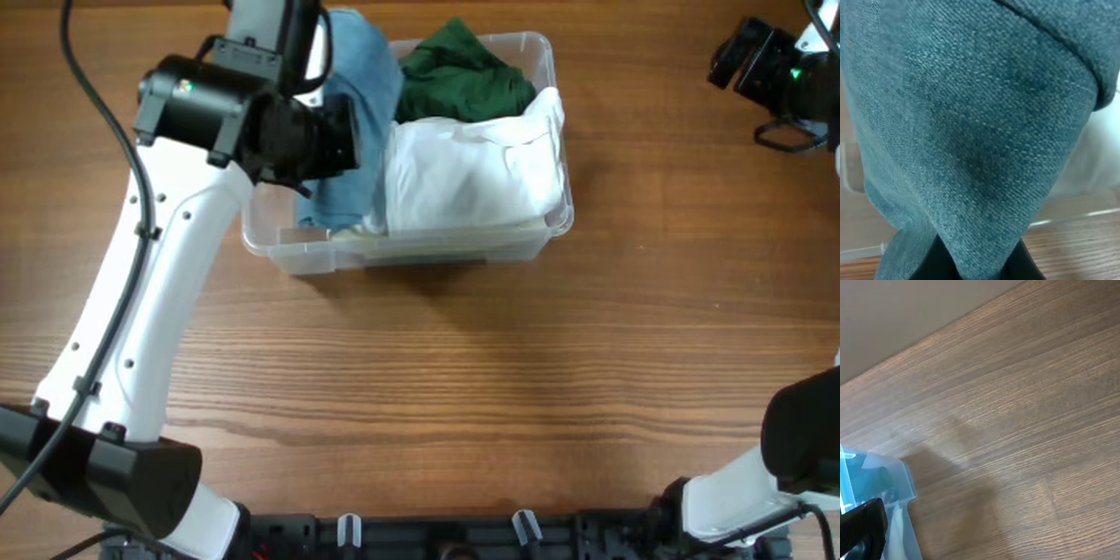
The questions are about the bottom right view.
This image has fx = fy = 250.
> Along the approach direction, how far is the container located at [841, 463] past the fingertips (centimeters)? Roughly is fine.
8 cm
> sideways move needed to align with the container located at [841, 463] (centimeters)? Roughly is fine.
left by 13 cm
